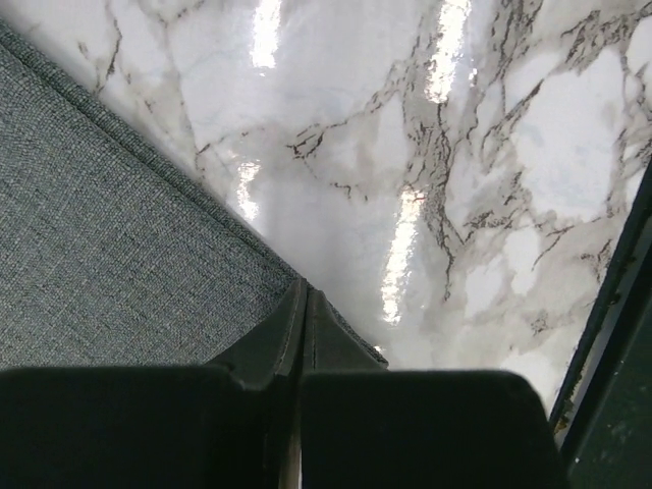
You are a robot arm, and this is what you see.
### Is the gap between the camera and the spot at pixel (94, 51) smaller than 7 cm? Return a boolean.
False

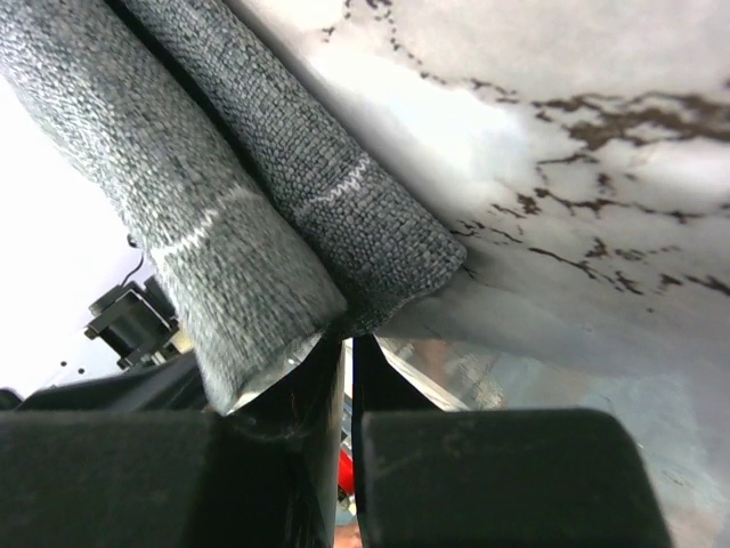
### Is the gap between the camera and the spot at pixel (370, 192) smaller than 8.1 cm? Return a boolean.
True

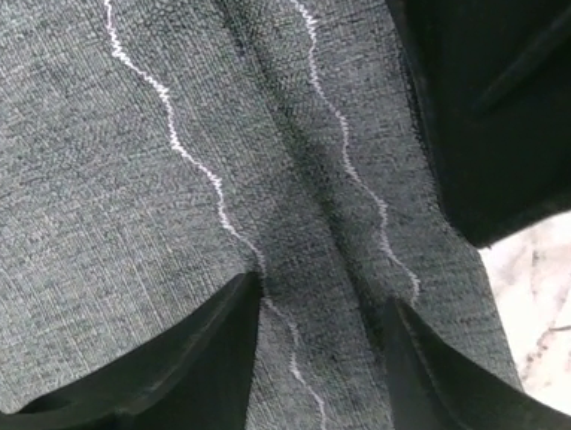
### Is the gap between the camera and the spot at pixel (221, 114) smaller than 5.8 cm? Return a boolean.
False

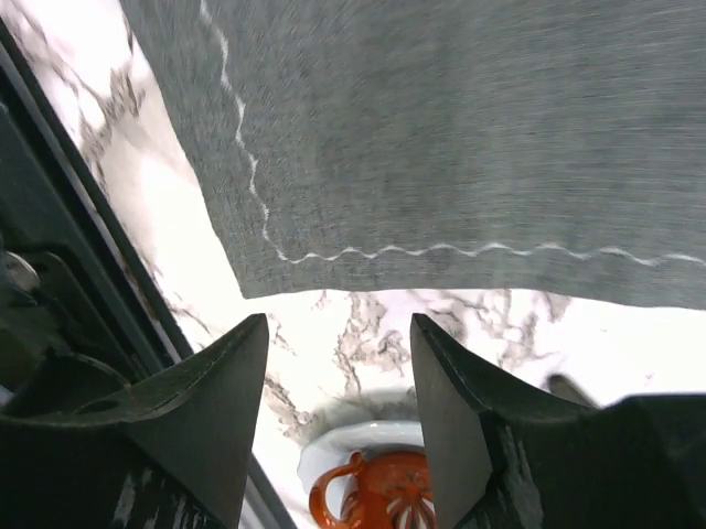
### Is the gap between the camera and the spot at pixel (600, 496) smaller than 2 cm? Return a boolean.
False

